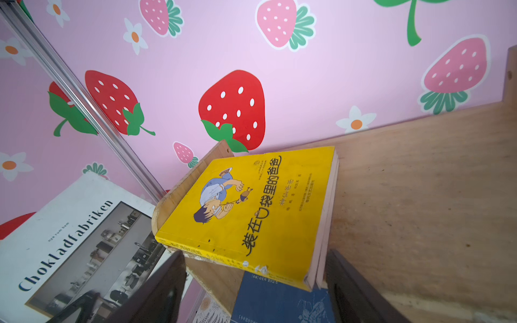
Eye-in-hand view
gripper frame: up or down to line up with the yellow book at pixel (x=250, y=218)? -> down
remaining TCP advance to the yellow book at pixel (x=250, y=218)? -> approximately 8 cm
